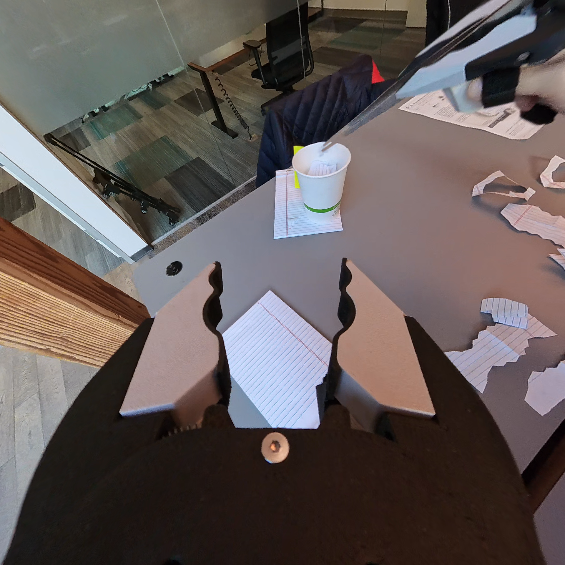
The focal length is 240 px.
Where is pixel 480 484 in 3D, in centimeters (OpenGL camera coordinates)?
(4.0, -4.1, -4.8)

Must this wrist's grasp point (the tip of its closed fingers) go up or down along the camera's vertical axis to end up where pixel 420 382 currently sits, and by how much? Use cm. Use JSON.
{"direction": "down", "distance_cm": 4.3}

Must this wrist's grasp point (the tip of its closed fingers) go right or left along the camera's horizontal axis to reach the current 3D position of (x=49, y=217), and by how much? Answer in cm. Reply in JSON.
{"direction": "left", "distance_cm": 260.6}

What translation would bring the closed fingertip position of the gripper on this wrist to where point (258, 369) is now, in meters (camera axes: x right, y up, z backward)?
(-0.032, -0.135, -0.175)

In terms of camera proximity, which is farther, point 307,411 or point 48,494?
point 307,411

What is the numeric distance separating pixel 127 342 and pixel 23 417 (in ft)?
7.360

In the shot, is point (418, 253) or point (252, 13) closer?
point (418, 253)

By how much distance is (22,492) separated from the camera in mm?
1248

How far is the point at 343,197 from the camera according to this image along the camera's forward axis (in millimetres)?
474

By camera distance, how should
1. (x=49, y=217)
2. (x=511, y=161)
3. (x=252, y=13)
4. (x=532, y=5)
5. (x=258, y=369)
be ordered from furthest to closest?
(x=49, y=217), (x=252, y=13), (x=511, y=161), (x=258, y=369), (x=532, y=5)

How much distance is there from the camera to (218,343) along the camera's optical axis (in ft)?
0.260

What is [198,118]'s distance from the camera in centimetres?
319.7

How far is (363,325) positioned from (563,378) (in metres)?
0.343

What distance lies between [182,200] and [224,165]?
0.592 meters

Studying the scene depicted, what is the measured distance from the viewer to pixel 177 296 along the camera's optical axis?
0.103m

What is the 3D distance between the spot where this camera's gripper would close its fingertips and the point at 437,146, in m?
0.543

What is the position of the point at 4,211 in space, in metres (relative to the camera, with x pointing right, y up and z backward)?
(-3.435, 0.876, -2.933)

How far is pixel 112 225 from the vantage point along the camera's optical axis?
1723 millimetres

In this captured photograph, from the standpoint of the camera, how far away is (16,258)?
0.458 meters

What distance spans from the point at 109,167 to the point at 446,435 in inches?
155.54

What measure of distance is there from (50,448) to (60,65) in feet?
6.257

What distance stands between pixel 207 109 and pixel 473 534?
13.755 ft

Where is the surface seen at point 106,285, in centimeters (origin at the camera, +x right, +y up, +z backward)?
(-53.3, -0.8, -71.9)

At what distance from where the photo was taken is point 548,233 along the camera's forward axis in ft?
1.151

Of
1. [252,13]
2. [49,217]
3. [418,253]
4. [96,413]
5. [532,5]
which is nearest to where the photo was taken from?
[96,413]

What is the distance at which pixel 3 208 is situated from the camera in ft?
9.775
